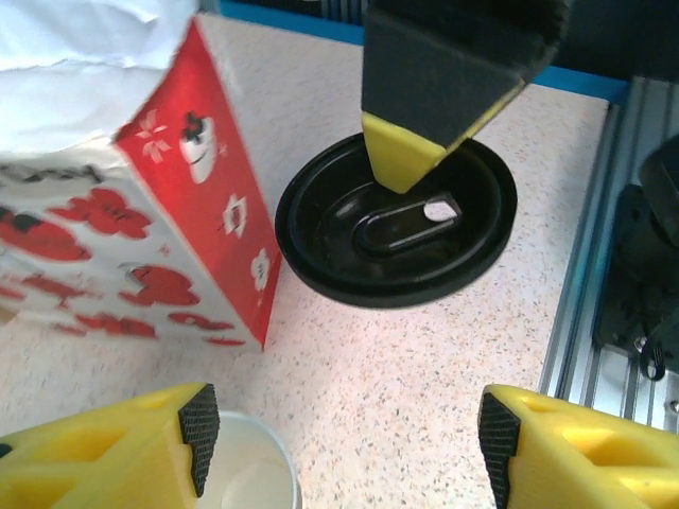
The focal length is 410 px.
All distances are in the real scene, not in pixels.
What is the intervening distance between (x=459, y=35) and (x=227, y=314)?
242 millimetres

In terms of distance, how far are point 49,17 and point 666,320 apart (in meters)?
0.51

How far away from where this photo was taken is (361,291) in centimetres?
13.4

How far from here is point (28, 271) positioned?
276mm

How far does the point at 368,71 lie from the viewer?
0.15 meters

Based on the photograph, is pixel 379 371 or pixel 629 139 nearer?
pixel 379 371

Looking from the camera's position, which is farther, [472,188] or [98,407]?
[98,407]

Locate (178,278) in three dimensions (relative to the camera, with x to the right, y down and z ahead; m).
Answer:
(-0.102, 0.016, 0.262)

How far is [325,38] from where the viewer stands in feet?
2.16

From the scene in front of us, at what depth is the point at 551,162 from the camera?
0.48 meters

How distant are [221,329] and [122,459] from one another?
0.28m

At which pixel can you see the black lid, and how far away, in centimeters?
[340, 244], 17.5 centimeters

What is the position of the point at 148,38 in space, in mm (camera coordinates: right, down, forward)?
(-114, -129, 244)

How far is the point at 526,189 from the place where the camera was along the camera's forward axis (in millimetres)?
462

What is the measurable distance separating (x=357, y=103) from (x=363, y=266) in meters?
0.45

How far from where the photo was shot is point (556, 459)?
0.06 m

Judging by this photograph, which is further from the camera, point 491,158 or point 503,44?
point 491,158

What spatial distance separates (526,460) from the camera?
6.9 cm
